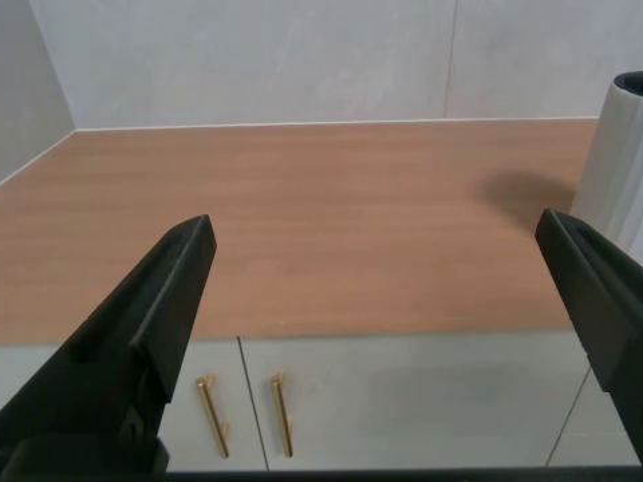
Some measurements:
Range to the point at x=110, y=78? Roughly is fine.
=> ~87 cm.
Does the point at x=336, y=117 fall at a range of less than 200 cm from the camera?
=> Yes.
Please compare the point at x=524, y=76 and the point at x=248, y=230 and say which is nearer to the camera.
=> The point at x=248, y=230.
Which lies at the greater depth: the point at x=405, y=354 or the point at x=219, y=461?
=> The point at x=219, y=461.
